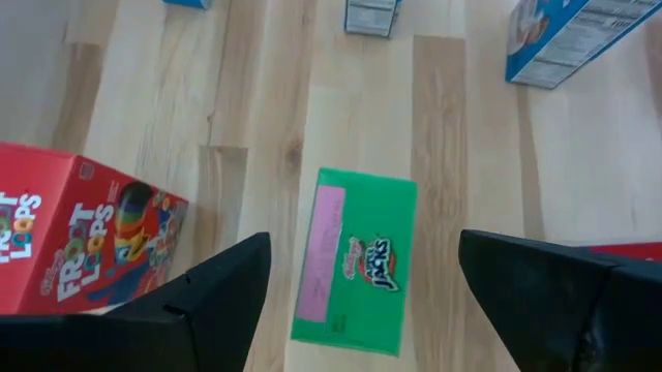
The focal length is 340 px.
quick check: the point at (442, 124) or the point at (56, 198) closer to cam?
Going with the point at (56, 198).

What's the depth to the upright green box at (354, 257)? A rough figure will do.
The upright green box at (354, 257) sits about 134 mm away.

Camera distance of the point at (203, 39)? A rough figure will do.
290 mm or so.

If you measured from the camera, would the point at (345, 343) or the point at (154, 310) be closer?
the point at (154, 310)

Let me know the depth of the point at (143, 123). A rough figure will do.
Roughly 273 mm from the viewpoint.

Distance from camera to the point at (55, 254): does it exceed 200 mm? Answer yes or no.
no

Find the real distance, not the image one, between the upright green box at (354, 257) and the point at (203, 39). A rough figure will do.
My estimate is 253 mm.

